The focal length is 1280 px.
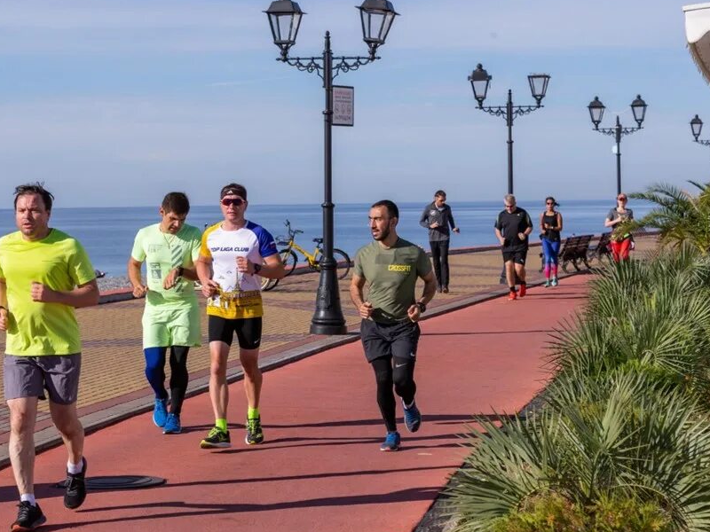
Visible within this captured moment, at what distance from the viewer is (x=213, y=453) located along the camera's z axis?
29.2 ft

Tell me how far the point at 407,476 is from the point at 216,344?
5.78 ft

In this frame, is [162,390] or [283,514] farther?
[162,390]

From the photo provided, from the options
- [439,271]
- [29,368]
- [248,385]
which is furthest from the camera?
[439,271]

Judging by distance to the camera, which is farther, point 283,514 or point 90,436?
point 90,436

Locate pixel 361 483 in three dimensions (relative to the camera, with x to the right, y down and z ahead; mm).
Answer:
(41, 1352, 7937)

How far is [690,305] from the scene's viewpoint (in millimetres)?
12109

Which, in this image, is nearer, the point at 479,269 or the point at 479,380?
the point at 479,380

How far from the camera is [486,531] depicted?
6008 mm

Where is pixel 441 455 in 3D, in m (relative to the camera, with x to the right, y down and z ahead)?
(0.60, 1.31, 8.86)

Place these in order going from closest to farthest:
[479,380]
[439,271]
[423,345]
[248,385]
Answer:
[248,385] < [479,380] < [423,345] < [439,271]

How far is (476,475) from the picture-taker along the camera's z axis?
21.2 ft

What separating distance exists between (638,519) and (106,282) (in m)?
30.8

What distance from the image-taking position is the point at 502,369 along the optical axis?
13181 mm

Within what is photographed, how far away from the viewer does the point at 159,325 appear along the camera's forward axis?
9403mm

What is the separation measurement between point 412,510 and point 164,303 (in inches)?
117

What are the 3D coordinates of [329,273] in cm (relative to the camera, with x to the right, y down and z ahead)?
(-33, 10, 1687)

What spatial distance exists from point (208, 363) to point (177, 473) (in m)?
5.61

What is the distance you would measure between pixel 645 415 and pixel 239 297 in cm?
331

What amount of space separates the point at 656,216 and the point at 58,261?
1279 cm

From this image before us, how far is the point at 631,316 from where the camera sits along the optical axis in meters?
11.6

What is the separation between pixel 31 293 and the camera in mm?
6816

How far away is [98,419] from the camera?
10.0 metres
